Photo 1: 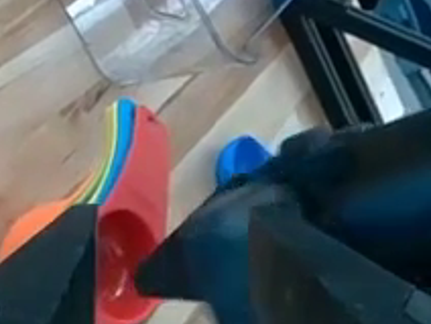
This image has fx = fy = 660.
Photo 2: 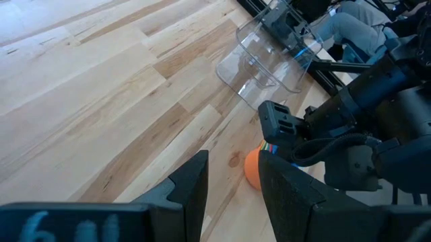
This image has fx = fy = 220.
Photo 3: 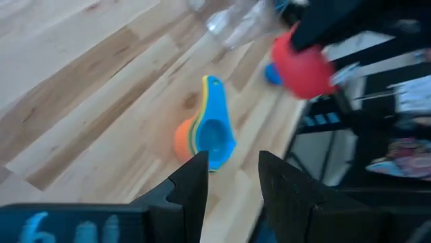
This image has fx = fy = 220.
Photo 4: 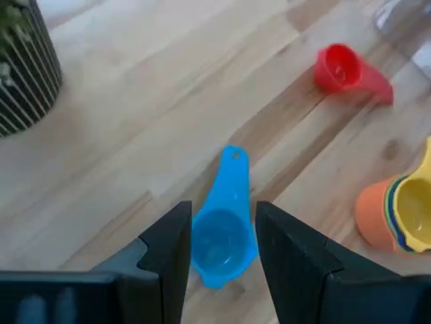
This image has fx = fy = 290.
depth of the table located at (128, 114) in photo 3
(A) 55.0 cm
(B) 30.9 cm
B
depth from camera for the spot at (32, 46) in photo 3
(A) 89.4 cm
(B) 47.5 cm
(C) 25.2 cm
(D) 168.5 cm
C
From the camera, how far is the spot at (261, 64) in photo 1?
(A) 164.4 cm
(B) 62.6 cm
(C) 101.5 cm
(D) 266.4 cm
B
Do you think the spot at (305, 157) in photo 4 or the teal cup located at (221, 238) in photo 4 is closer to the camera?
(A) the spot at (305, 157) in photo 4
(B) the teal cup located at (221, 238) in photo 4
B
